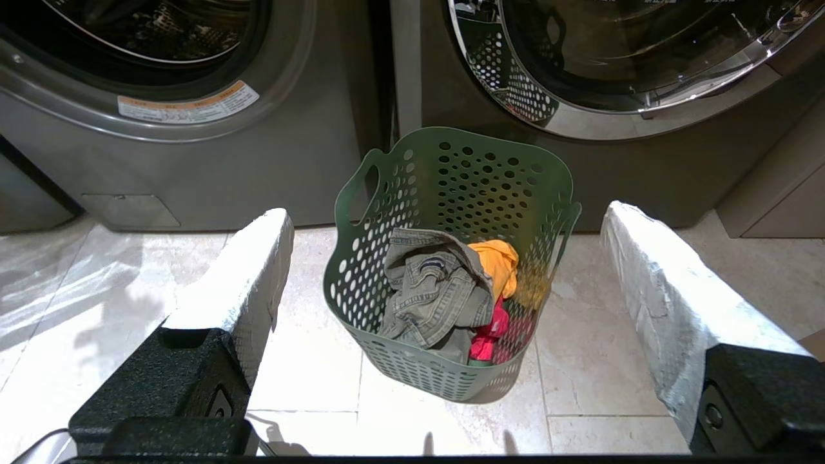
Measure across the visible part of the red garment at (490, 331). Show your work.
True size ≈ 11.2 cm
Edges: (476, 359), (503, 307)
Apparent size = sqrt((503 - 476)^2 + (359 - 307)^2) = 59 px
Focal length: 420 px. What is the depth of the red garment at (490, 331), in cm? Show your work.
Depth = focal length * true size / apparent size = 420 * 11.2 / 59 = 79.7 cm
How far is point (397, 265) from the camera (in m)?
0.768
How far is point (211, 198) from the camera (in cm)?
86.5
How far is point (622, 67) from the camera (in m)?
0.618
